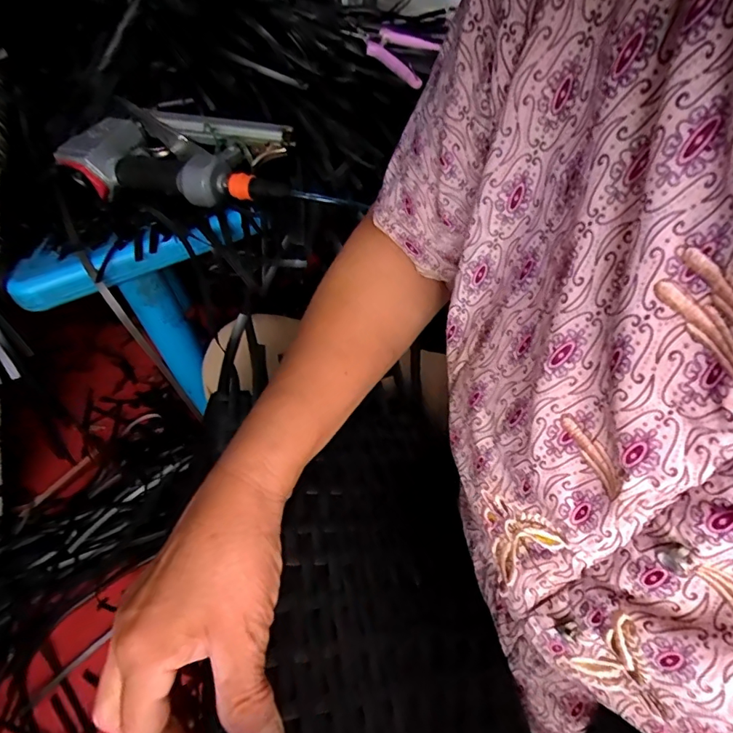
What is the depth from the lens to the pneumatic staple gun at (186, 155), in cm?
56.7
